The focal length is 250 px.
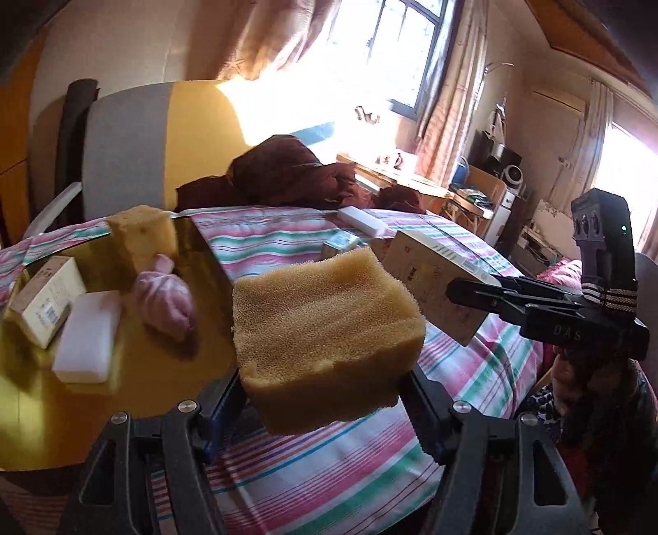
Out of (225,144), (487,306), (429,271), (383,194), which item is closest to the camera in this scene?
(487,306)

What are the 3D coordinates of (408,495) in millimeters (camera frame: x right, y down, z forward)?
(68, 166, 142)

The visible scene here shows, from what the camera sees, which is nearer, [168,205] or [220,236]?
[220,236]

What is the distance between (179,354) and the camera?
0.200 m

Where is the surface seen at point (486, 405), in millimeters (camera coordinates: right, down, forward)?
(185, 134, 221)

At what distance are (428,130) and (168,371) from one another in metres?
1.940

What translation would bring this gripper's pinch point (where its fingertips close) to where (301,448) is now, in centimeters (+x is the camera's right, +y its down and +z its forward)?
(-1.6, 8.4, 2.9)

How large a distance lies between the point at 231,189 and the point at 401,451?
55.8 centimetres

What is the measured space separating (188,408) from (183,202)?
0.667 m

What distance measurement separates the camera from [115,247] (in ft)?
0.801

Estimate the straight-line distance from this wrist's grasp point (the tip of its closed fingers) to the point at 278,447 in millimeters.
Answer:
92

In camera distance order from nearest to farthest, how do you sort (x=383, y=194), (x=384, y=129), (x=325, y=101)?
1. (x=383, y=194)
2. (x=325, y=101)
3. (x=384, y=129)

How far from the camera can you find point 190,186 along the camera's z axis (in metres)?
0.577

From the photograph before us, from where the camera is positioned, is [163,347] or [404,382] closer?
[404,382]

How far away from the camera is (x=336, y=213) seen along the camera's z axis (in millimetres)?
560

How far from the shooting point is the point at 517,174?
1786 millimetres

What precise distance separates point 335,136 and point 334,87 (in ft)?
1.079

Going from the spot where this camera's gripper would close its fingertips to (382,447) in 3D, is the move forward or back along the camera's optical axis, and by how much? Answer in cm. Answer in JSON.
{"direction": "forward", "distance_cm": 4.1}

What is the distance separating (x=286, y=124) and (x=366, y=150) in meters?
0.590

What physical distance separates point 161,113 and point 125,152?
0.202 m

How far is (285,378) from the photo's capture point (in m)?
0.083

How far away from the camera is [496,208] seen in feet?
5.896

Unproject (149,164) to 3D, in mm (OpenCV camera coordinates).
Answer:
(-656, -464, 702)

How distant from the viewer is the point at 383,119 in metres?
1.258

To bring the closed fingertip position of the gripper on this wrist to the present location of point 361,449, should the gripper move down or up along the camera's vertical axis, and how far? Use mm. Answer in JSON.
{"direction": "down", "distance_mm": 92}

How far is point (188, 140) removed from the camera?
0.741 meters

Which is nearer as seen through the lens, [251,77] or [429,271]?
[429,271]
